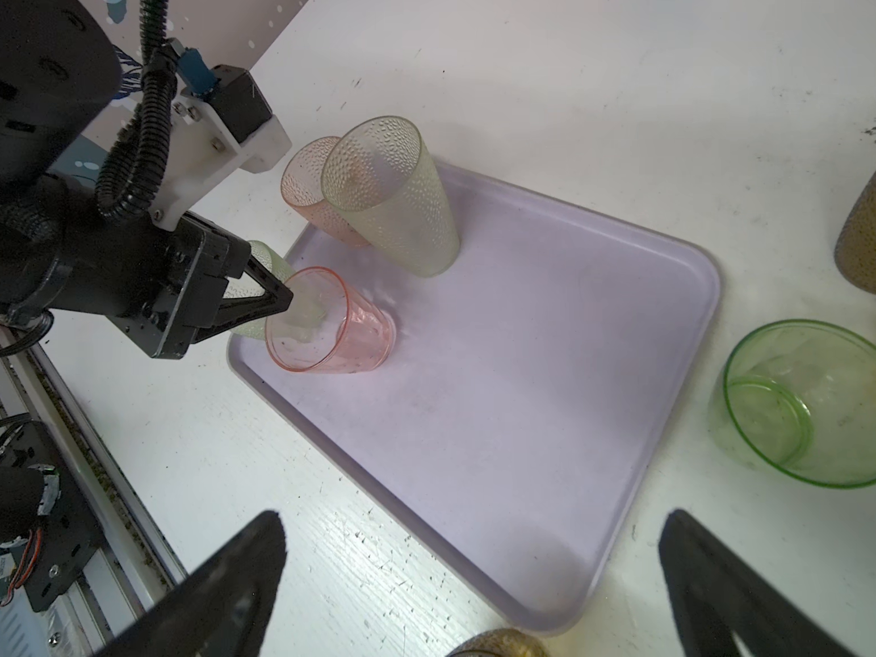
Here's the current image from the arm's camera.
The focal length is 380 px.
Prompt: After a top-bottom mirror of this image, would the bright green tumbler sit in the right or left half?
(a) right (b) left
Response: a

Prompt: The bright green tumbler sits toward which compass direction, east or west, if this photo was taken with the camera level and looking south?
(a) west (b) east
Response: a

